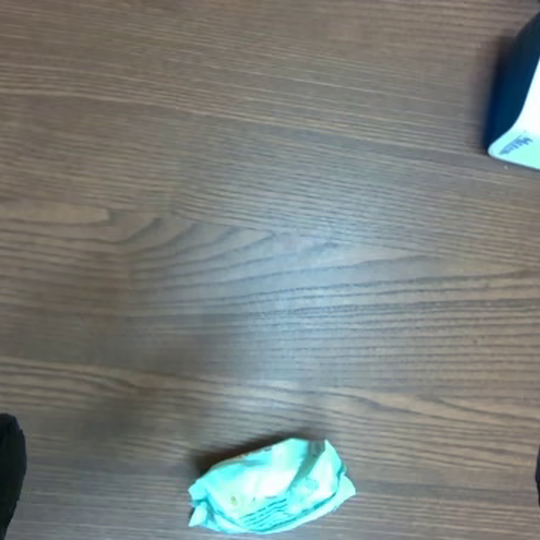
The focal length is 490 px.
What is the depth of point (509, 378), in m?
0.42
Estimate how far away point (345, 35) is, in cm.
42.3
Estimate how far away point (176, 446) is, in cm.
38.3
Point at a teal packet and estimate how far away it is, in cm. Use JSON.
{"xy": [269, 489], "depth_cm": 34.8}
